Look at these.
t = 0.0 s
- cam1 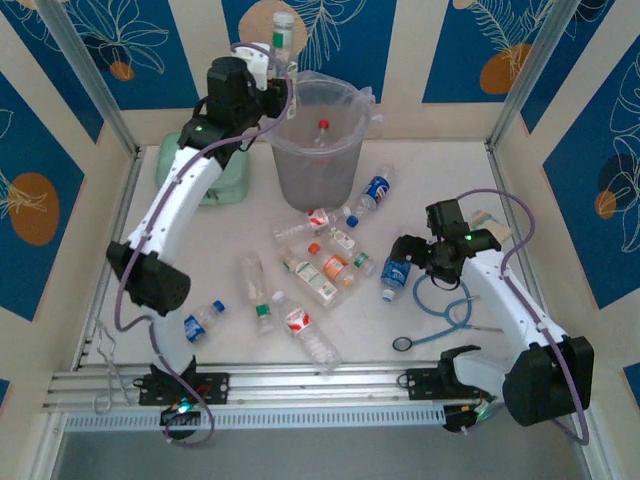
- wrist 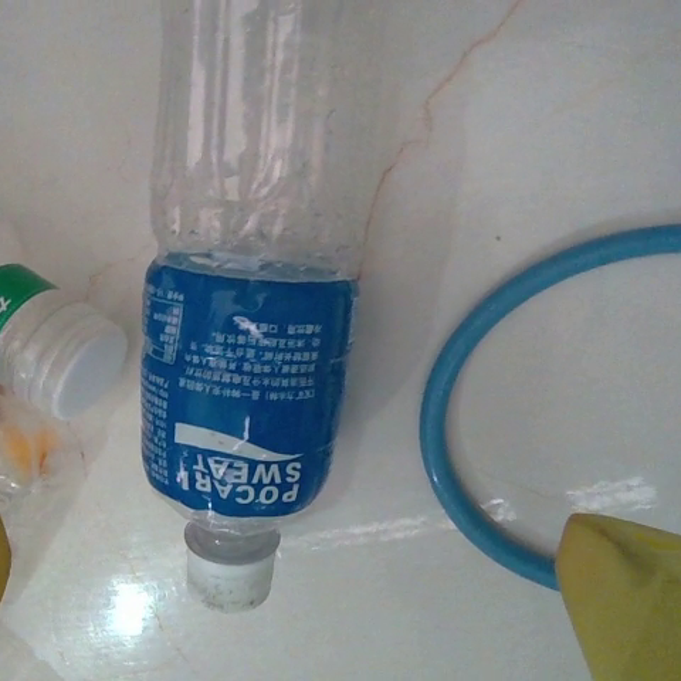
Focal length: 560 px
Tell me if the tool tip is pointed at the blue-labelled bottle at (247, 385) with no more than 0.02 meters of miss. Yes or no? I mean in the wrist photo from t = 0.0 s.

Yes.

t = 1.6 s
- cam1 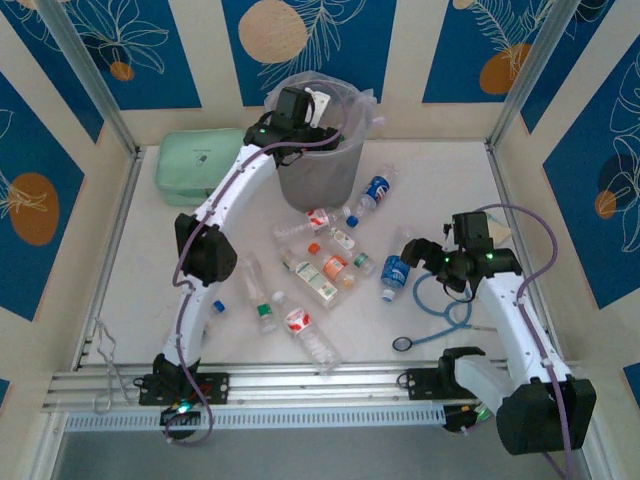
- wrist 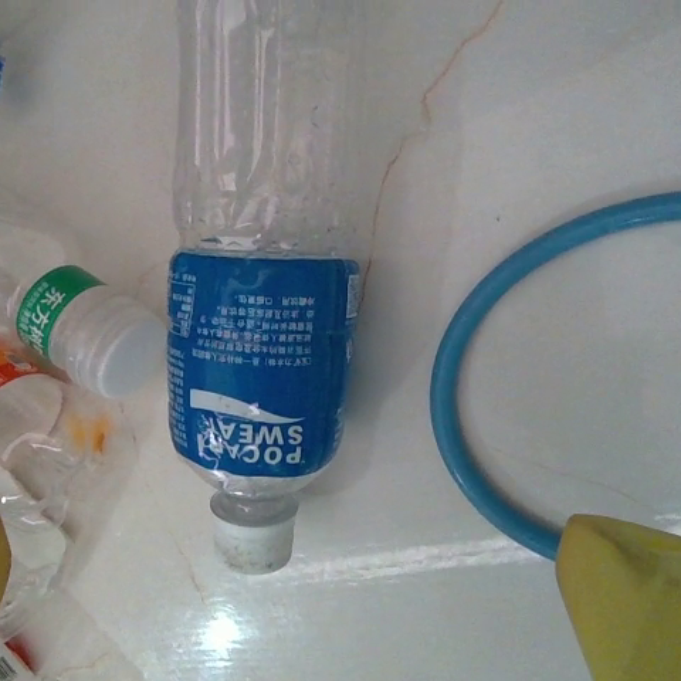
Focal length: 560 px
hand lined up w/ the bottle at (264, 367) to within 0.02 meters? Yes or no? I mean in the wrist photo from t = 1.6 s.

Yes.

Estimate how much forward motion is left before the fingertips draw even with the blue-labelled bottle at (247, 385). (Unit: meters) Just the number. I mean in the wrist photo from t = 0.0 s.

0.055

